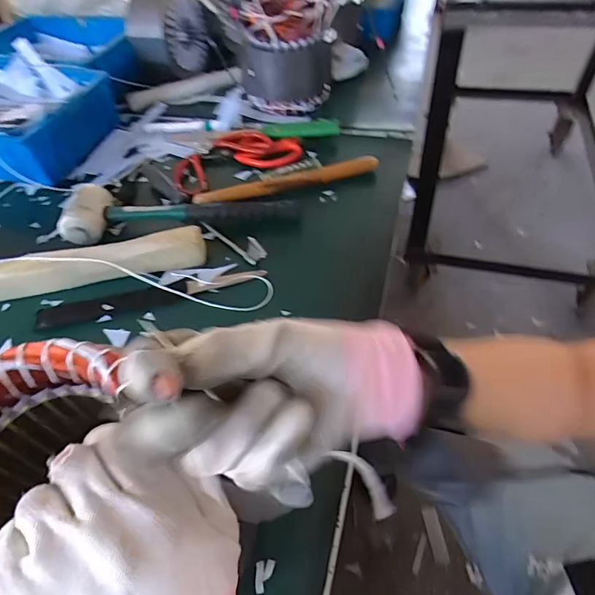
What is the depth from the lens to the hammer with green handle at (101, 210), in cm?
53.0
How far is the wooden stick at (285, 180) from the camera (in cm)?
56.9
